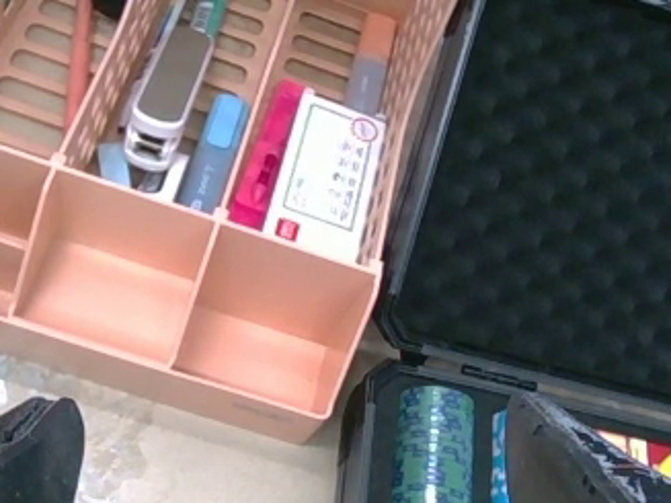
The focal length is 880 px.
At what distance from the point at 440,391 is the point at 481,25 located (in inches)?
7.24

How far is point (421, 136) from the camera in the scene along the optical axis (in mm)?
458

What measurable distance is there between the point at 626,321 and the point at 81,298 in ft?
0.973

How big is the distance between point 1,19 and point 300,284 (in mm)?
251

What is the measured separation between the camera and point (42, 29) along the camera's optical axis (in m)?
0.552

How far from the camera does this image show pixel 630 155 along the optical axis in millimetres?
476

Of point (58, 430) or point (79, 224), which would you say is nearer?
point (58, 430)

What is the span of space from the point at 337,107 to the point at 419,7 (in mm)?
91

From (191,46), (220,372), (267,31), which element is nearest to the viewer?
(220,372)

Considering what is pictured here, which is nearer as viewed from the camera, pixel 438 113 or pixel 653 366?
pixel 438 113

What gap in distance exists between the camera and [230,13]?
0.600 metres

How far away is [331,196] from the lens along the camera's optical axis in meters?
0.496

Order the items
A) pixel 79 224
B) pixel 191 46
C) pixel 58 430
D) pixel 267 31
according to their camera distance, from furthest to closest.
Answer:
1. pixel 267 31
2. pixel 191 46
3. pixel 79 224
4. pixel 58 430

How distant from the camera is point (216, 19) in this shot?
0.579m

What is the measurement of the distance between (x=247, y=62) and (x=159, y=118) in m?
0.120

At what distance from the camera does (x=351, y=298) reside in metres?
0.446

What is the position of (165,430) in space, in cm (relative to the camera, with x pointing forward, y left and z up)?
(45.3, 8.8, -9.2)

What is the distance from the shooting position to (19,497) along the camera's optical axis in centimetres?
11.8

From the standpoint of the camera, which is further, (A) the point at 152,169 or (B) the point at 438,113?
(A) the point at 152,169

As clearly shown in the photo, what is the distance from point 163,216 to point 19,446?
31.2 centimetres

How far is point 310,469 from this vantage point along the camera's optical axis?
46.5cm

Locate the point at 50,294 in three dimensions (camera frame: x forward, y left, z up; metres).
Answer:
(0.446, 0.145, -0.022)

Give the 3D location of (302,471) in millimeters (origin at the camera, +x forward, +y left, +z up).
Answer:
(464, 17, -116)
